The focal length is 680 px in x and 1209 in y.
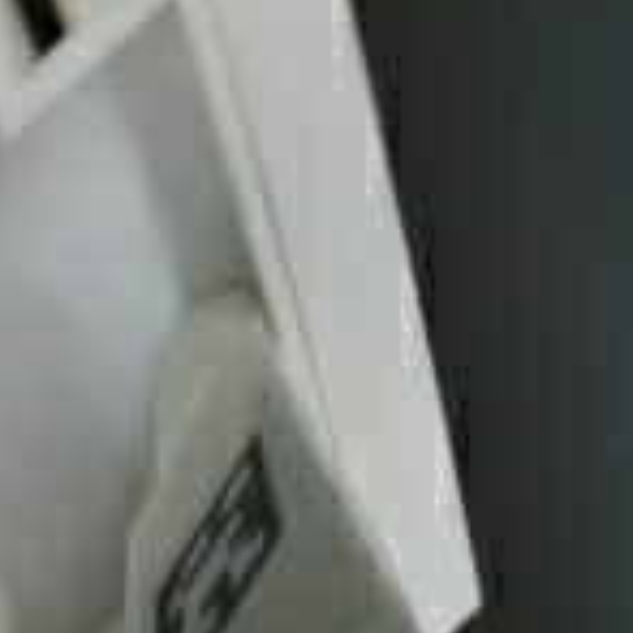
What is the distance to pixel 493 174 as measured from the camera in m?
0.162

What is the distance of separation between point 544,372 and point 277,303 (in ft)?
0.263

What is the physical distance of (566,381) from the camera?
175mm

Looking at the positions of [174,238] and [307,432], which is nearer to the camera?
[307,432]

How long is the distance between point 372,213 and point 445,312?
4.5 centimetres

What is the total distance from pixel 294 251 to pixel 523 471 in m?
0.083

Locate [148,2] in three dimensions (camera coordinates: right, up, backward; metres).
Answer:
(-0.028, 0.029, -0.113)

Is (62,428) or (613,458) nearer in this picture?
(62,428)

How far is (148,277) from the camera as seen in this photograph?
0.144 metres

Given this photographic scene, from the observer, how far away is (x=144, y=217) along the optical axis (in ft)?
0.467

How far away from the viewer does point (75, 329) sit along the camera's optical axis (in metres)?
0.142

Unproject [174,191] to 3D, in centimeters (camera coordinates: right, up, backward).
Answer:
(-3.0, 1.5, -14.3)

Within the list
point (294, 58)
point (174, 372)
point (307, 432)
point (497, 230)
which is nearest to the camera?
point (307, 432)

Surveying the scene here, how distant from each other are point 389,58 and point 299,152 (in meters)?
0.040

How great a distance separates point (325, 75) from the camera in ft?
0.390

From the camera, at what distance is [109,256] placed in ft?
0.464

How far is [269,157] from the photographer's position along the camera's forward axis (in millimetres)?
119

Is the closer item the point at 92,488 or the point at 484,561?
the point at 92,488

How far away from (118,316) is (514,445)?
0.324ft

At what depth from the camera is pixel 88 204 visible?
139 mm

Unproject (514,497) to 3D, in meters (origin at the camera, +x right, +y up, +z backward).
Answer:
(0.050, -0.026, -0.177)

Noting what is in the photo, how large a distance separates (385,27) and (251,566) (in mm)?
91

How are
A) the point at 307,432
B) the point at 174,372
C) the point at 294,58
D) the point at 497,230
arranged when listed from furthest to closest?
the point at 497,230 > the point at 174,372 > the point at 294,58 > the point at 307,432
